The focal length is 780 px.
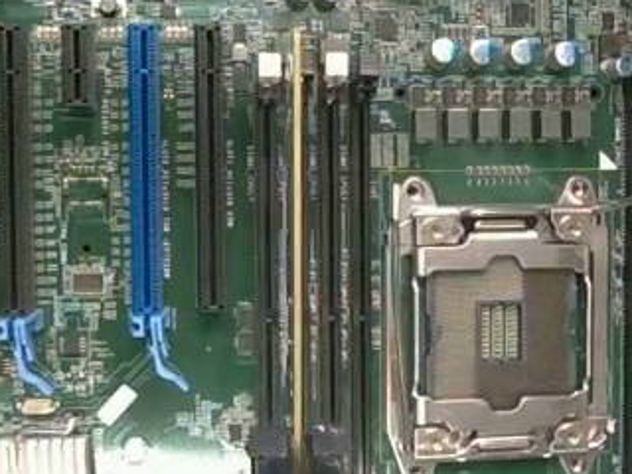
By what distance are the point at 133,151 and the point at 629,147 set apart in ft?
0.54

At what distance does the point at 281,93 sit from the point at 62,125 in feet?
0.23

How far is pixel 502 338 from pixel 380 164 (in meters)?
0.07

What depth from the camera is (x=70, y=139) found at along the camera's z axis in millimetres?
241

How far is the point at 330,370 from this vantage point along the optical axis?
25.7cm

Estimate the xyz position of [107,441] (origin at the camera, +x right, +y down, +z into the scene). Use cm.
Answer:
(-6.7, 6.6, 25.0)

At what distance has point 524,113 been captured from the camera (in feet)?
0.84

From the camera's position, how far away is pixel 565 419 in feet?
0.88

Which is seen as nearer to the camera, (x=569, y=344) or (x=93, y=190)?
(x=93, y=190)

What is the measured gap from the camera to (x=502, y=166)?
26.3 cm

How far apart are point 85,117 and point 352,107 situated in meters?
0.09

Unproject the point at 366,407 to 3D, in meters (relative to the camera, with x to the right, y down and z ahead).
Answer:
(0.016, 0.056, 0.261)

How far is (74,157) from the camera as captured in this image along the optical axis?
0.792ft

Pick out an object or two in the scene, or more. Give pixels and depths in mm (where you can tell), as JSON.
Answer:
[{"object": "ram", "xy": [299, 263]}, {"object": "processor socket", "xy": [496, 330], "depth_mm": 264}]

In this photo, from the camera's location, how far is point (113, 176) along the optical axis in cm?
24.4

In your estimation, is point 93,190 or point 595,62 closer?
point 93,190

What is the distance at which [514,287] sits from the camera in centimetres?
26.4
